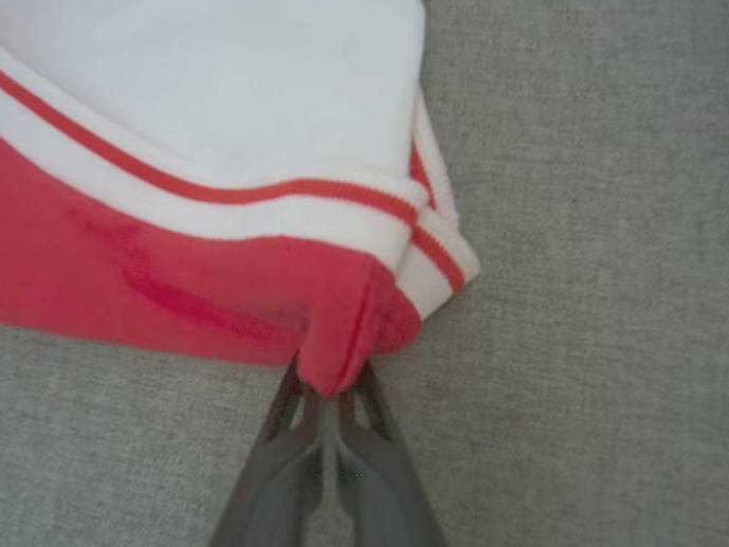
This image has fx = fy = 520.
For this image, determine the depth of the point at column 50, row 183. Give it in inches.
Estimated at 4.6 in.
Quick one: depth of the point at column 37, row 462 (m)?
It's 0.109 m away.
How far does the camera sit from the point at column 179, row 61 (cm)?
I'd say 12.8 cm.
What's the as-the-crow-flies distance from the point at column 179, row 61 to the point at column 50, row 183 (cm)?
Around 4.3 cm.
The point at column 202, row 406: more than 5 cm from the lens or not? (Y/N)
Y
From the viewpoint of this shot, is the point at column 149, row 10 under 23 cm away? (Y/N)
Y
